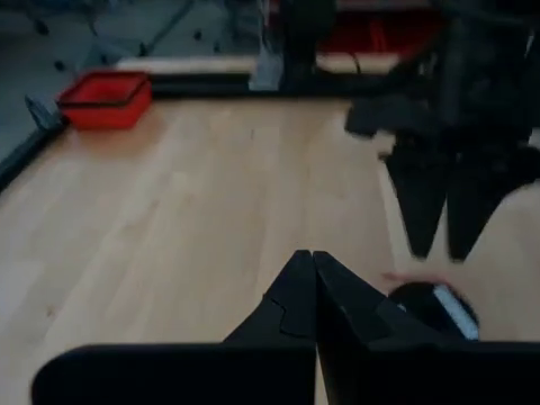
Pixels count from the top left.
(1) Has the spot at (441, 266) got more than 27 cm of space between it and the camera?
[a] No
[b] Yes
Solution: [b]
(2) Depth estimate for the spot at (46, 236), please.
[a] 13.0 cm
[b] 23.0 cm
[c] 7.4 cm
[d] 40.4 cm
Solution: [d]
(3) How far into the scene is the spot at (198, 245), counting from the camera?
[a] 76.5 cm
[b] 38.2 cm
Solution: [b]
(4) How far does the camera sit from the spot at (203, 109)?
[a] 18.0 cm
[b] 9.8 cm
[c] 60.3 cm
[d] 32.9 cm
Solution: [c]
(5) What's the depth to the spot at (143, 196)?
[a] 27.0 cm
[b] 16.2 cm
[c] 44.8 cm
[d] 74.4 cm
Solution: [c]
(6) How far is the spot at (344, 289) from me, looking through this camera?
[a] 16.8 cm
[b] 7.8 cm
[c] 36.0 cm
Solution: [b]
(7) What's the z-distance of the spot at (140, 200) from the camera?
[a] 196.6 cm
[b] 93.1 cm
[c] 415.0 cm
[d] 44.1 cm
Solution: [d]
